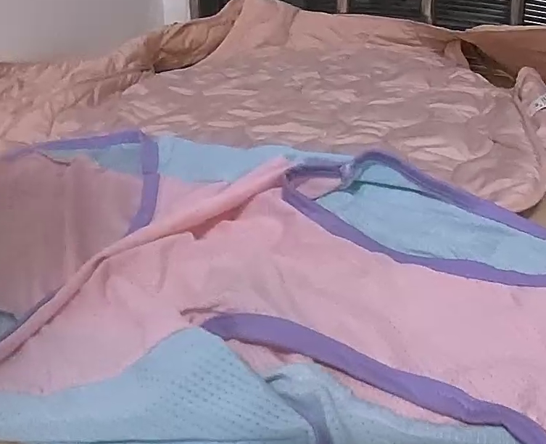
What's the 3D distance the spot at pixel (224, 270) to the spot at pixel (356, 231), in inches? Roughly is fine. ~3 in
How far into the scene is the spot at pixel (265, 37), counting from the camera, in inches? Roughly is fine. ~31 in
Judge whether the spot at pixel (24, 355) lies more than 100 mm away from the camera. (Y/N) Y
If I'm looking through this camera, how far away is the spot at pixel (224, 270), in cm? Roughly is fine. ~25 cm
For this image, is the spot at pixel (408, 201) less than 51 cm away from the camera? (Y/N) Y
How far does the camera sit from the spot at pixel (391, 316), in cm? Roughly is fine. ~23 cm
